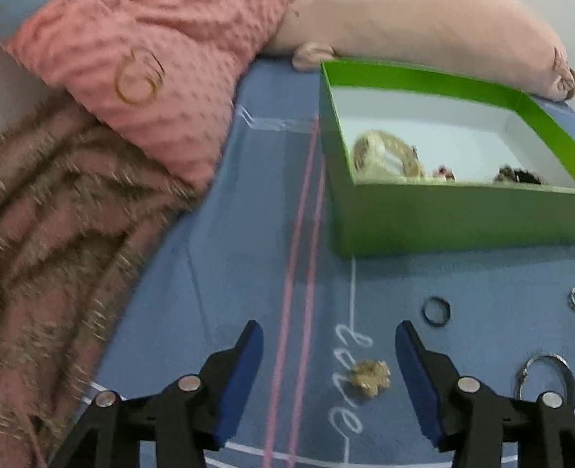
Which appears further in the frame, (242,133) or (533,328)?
(242,133)

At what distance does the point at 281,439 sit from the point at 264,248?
0.427 feet

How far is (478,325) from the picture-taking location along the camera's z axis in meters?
0.165

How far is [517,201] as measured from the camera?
15.7 cm

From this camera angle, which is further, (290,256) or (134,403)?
(290,256)

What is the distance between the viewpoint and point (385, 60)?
1.405 ft

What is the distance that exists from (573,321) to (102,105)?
0.411 metres

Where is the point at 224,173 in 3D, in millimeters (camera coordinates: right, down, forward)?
(-57, -54, 262)

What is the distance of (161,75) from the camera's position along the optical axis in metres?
0.205

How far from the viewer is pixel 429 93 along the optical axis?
0.294 meters

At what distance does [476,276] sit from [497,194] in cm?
6.9

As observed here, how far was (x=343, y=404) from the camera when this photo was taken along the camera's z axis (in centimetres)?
14.5

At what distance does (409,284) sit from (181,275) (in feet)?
0.530

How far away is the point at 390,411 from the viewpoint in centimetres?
13.9

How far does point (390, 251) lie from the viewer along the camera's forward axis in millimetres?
199

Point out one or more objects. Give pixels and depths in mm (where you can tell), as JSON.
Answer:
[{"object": "large silver hoop", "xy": [545, 371]}, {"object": "pink dotted blanket", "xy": [143, 48], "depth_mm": 191}, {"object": "brown fringed throw", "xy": [31, 243]}, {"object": "pale watch", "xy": [381, 155], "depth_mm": 222}, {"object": "long pink plush pillow", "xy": [424, 34], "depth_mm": 371}, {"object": "gold flower charm", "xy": [369, 373], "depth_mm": 144}]

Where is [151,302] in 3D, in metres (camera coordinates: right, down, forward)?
(-0.098, 0.047, 0.193)

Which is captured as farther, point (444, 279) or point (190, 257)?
point (190, 257)
